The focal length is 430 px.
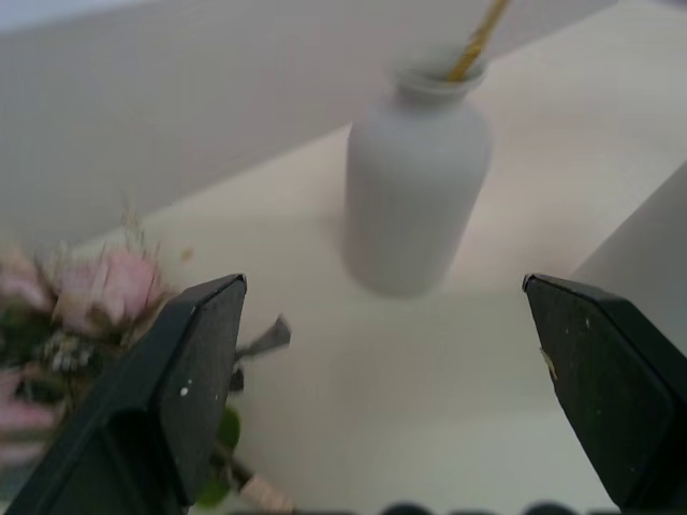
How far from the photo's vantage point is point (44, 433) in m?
0.169

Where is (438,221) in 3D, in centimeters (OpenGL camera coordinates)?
(4.8, 1.9, -21.8)

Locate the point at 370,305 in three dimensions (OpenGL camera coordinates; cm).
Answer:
(1.7, -3.0, -27.4)

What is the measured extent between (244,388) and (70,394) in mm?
84

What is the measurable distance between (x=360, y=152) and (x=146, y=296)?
0.405 ft

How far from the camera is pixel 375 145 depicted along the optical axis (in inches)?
7.96

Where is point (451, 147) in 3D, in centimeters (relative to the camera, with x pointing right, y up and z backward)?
(4.9, 5.1, -19.4)

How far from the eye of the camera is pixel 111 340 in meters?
0.187

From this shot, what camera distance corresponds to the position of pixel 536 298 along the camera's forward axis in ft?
0.329

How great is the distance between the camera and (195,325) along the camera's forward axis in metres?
0.071

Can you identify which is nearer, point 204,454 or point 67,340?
point 204,454

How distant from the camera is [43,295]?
18.7 centimetres

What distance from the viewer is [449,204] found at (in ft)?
0.694

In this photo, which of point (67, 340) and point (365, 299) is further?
point (365, 299)

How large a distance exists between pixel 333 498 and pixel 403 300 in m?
0.121

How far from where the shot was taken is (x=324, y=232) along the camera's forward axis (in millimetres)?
311

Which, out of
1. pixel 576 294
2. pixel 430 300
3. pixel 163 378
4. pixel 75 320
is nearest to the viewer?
pixel 163 378

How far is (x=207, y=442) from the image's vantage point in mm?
74

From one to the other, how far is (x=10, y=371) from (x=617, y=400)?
21.5 cm

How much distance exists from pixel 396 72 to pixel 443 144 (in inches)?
1.55

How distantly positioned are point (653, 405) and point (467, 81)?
0.165 meters

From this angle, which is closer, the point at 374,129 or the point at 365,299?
the point at 374,129

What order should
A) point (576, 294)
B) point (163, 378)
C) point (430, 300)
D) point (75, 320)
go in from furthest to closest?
point (430, 300) → point (75, 320) → point (576, 294) → point (163, 378)
